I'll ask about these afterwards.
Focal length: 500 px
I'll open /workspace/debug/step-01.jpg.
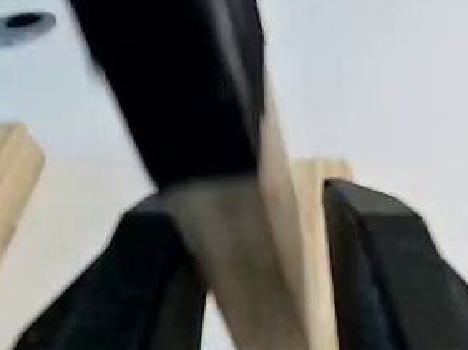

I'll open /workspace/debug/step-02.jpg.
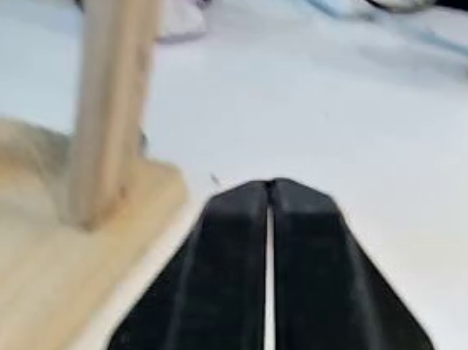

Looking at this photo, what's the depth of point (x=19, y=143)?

30.1 centimetres

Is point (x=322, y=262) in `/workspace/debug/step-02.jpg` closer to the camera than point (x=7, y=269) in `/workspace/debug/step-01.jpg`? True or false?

true

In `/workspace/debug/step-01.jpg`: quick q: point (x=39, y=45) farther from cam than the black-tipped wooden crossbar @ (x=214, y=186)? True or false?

true

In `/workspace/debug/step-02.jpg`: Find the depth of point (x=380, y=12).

62.9 centimetres

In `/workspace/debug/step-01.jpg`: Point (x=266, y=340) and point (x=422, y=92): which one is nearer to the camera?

point (x=266, y=340)

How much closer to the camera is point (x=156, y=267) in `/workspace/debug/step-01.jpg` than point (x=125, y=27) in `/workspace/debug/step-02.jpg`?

12.0 centimetres

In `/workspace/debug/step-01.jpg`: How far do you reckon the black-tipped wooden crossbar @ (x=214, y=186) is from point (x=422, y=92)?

23.3 centimetres

